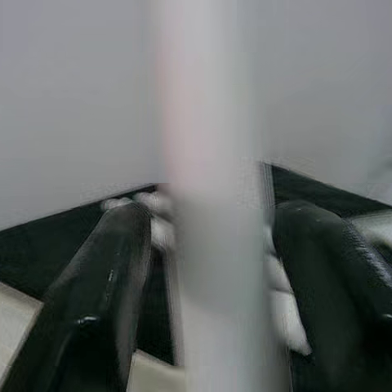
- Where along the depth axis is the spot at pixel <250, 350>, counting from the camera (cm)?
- Roughly 8.7 cm.
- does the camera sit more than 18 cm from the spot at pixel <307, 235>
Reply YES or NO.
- NO.
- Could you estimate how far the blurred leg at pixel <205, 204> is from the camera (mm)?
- Roughly 90 mm.
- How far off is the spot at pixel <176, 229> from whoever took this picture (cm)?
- Roughly 9.6 cm.
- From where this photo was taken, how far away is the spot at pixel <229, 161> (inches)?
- Roughly 3.7 in.
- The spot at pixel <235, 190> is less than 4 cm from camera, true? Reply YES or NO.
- NO.
